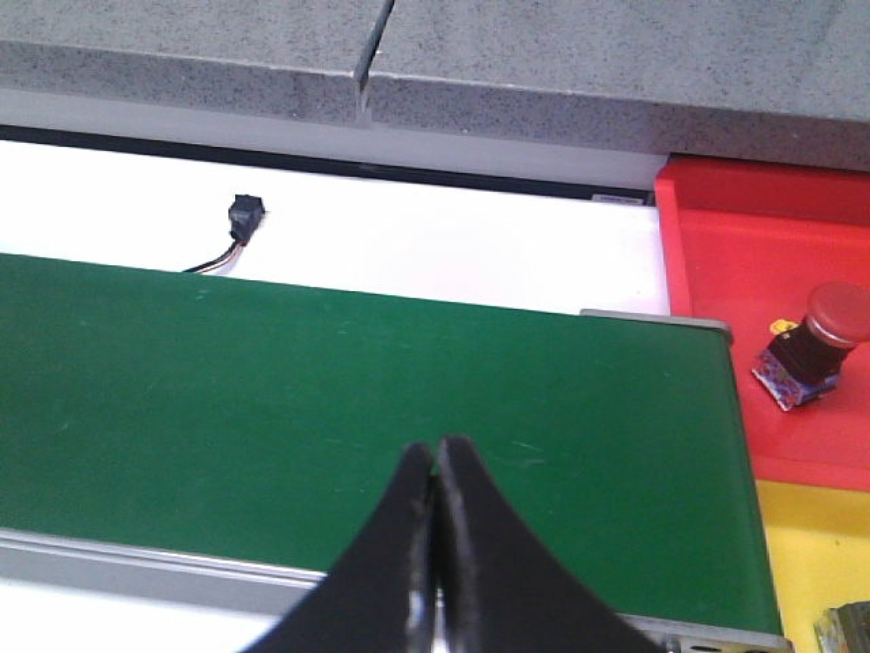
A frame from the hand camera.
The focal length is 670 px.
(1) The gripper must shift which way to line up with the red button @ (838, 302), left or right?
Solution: Right.
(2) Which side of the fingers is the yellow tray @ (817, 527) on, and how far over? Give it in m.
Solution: Right: 0.196 m.
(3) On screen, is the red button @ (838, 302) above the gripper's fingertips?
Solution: Yes.
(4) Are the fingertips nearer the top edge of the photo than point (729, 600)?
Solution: Yes.
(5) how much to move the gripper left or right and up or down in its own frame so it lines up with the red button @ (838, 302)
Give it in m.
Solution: Right: 0.208 m and down: 0.049 m.
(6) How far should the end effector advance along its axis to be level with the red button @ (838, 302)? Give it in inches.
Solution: 9.3 in.
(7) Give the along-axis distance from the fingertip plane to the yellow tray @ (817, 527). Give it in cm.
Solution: 19.1 cm.
